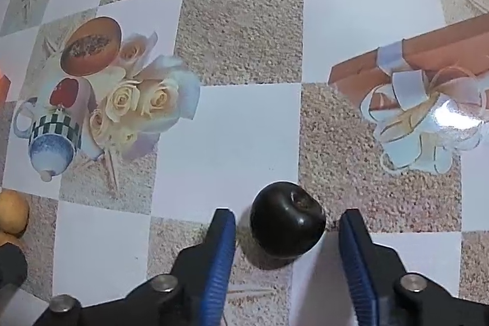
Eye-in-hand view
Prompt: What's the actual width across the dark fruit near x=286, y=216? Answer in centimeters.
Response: 2.6 centimeters or so.

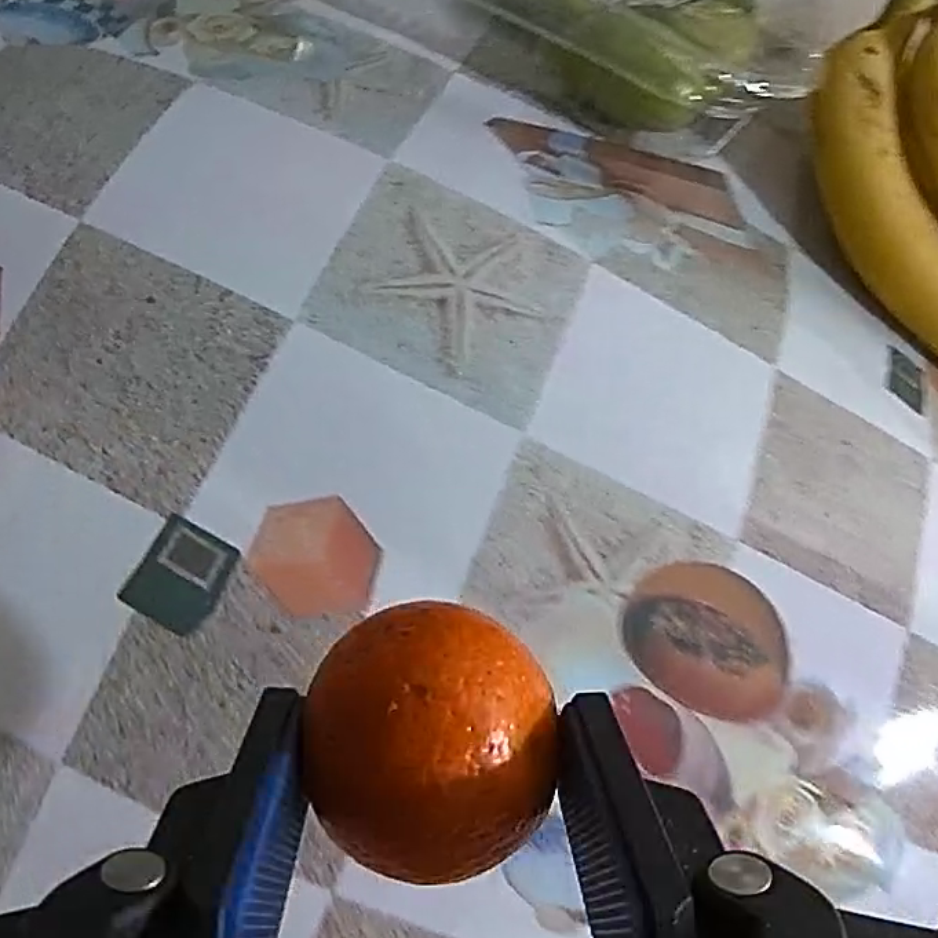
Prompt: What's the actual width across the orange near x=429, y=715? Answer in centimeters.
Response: 3.3 centimeters or so.

